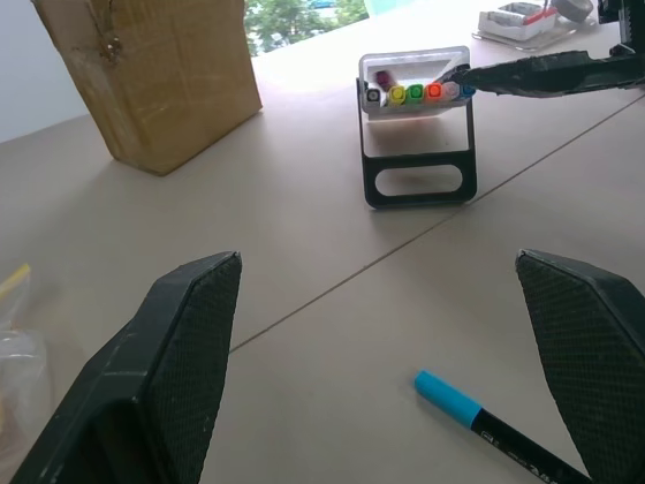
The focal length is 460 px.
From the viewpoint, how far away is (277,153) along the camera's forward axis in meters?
0.42

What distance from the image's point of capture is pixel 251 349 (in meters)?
0.26

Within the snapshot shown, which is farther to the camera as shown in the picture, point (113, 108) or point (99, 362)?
point (113, 108)

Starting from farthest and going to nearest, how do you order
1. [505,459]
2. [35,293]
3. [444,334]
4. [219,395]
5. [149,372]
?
[35,293], [444,334], [505,459], [219,395], [149,372]

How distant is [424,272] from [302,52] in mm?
433

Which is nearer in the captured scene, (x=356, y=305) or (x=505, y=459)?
(x=505, y=459)

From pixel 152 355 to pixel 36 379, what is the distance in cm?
22.4

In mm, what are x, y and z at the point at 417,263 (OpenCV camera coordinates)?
(61, 14, 287)

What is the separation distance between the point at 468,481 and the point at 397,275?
0.409 ft

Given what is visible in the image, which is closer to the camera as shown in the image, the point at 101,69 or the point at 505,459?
the point at 505,459

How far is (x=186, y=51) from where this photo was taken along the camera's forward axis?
0.38m

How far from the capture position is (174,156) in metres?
0.41

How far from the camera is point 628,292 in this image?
70 millimetres

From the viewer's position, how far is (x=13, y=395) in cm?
22.8

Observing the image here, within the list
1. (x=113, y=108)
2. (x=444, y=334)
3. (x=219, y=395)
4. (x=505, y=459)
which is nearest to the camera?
(x=219, y=395)

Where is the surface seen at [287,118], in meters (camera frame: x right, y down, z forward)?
(-0.036, -0.129, 0.469)

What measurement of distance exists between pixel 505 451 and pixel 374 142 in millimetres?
261

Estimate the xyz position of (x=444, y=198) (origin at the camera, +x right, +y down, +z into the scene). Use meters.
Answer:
(0.086, -0.031, 0.317)

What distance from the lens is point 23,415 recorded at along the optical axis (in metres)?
0.22

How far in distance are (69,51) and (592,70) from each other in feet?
1.27

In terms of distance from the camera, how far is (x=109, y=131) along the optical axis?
41.8cm

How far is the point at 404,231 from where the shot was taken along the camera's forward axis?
31.2cm

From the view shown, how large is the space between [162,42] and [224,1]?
7.2 centimetres
